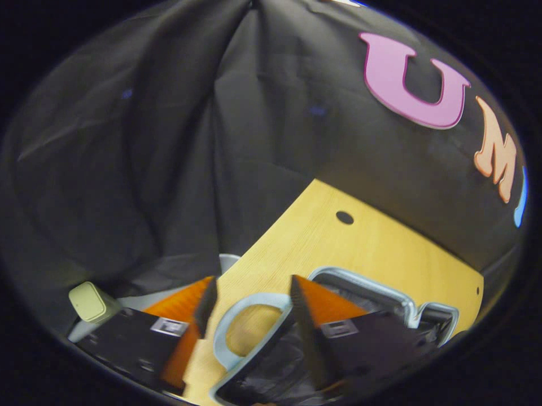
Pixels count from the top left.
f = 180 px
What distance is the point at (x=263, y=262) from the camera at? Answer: Around 29.6 cm.
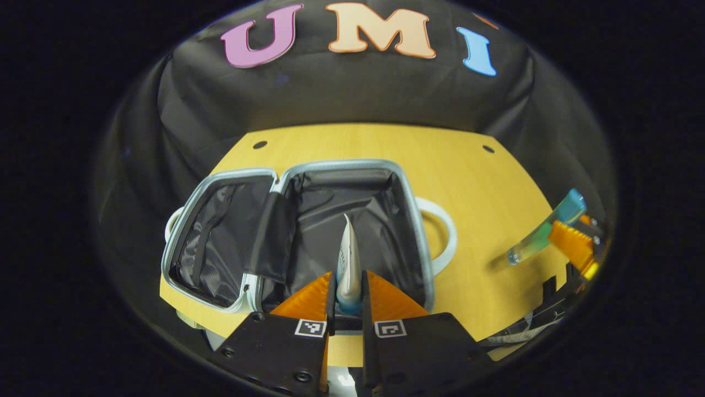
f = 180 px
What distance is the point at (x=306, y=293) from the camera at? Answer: Around 9.8 cm.
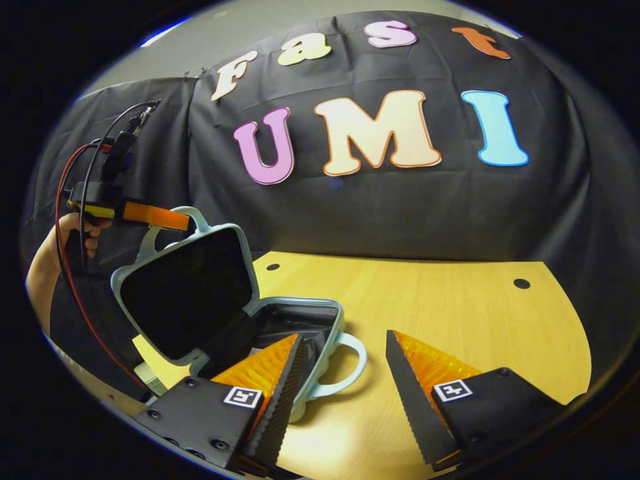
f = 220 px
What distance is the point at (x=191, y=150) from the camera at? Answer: Around 87.3 cm.
